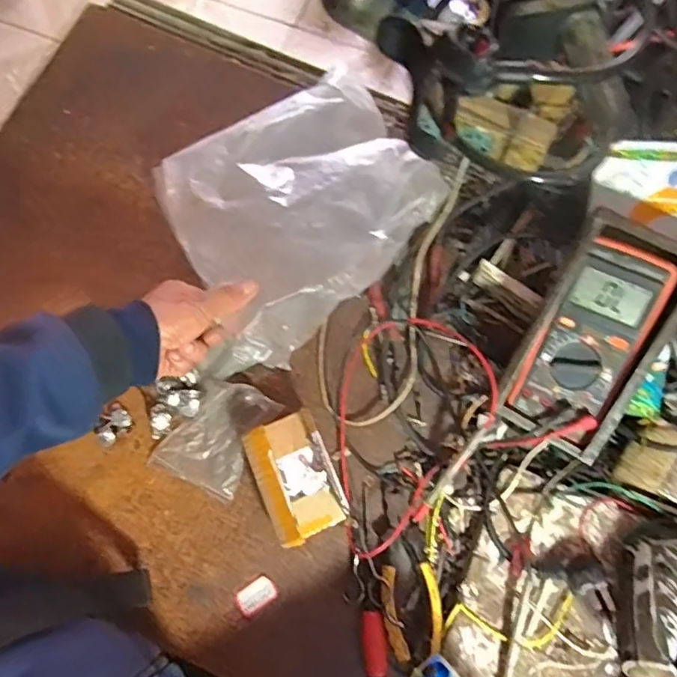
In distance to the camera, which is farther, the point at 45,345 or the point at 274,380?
the point at 274,380

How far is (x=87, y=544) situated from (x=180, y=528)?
0.09 meters

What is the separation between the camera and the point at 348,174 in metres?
0.57

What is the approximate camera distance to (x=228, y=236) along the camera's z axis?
56.8 centimetres

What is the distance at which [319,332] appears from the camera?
62.6 centimetres

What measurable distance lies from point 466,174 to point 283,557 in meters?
0.46

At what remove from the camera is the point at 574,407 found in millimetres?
543

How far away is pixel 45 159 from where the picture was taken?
680 mm

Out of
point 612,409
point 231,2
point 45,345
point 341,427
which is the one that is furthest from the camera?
point 231,2

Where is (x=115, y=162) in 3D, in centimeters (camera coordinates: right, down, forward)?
(-25.6, -20.2, 67.4)

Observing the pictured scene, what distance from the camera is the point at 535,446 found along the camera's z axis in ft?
1.93

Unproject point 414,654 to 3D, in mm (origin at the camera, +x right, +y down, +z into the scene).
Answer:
(71, 296, 548)

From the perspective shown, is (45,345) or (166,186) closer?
(45,345)

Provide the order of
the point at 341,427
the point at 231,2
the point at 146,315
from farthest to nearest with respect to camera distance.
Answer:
the point at 231,2, the point at 341,427, the point at 146,315

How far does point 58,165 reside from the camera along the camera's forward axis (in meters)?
0.68

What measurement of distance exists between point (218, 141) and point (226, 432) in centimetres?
30.0

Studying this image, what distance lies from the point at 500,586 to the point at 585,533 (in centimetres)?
9.7

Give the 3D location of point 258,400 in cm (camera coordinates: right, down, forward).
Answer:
(-8.2, 6.3, 60.2)

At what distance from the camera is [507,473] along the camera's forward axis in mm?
577

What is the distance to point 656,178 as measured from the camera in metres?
0.53

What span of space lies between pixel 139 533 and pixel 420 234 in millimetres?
425

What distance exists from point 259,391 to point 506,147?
345 mm

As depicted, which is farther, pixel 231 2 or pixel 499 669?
pixel 231 2
